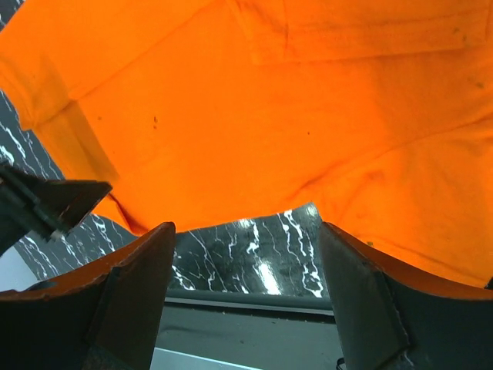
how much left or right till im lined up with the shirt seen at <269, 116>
0.021 metres right.

